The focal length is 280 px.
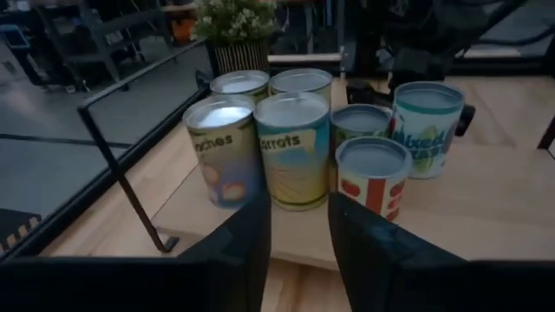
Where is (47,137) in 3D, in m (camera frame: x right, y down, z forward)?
(-2.272, -0.214, 2.715)

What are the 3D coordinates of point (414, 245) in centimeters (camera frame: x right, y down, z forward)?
(3.1, 2.0, 6.5)

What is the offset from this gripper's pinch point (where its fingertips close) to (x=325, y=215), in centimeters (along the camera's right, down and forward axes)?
(3.6, 3.7, 17.2)

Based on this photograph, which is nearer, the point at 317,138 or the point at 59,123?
the point at 317,138

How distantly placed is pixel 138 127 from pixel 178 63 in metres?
1.680

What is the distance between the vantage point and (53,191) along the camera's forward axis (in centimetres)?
200.1

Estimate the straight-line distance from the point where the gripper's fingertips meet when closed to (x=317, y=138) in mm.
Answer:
139

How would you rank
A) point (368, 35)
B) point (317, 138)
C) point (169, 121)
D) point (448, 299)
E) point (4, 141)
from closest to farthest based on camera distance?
point (448, 299) < point (317, 138) < point (169, 121) < point (368, 35) < point (4, 141)

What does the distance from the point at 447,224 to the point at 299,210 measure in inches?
5.42

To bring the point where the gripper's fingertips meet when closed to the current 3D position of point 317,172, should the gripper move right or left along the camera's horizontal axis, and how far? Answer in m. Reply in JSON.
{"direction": "right", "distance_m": 0.025}

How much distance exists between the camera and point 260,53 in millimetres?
593

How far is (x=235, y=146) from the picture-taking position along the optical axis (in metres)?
0.256

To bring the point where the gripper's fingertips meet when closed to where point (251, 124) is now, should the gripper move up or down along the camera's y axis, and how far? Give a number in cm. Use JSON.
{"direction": "up", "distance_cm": 5.1}

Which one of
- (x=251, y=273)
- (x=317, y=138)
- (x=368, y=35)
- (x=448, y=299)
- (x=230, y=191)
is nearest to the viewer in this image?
(x=448, y=299)

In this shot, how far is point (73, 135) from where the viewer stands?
2673 millimetres

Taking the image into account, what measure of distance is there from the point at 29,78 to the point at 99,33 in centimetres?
115.8

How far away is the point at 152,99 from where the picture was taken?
312.0cm

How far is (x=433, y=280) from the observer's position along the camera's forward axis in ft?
0.158

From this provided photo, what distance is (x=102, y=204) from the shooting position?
0.394 meters

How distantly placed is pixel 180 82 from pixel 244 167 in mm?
3539

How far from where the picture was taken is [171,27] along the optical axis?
359.9cm

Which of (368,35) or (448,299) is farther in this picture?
(368,35)

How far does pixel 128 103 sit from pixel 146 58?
39.21 inches

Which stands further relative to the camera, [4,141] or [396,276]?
[4,141]

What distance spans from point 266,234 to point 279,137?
157 millimetres

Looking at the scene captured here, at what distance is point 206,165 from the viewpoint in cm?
27.1

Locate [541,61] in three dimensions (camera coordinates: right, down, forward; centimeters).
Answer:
(54.4, -20.4, 57.8)
